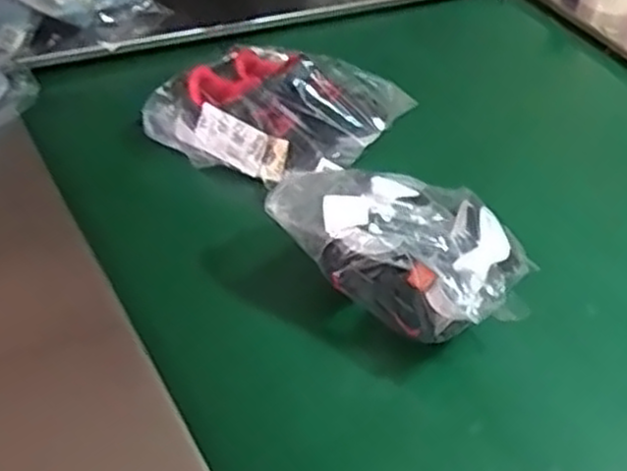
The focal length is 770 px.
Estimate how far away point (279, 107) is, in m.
0.814
